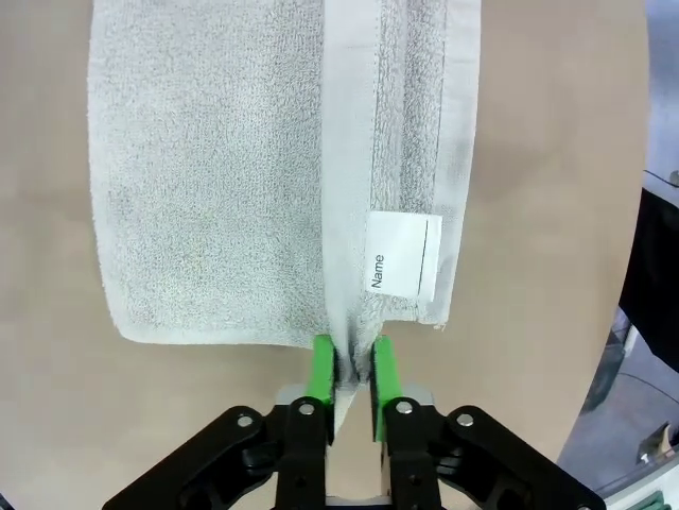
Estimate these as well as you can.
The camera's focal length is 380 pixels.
How far from the camera would you say the spot at [90, 200] is? (Unit: cm)
Answer:
15.7
How far from the camera would you say the white tag located at [403, 253] is? (Unit: cm)
Answer:
15.9
How far from the camera would you say the spot at [59, 77] is? (Unit: cm)
Answer:
13.2
How far from the camera would you say the spot at [65, 431] is? (Unit: cm)
Answer:
21.1
How far from the camera would you say the spot at [15, 293] is? (Unit: cm)
Answer:
16.9
How far from the camera would you say the spot at [231, 441] is? (Unit: cm)
Answer:
8.8
distance camera the spot at [573, 217]
(Unit: cm)
Answer:
18.8
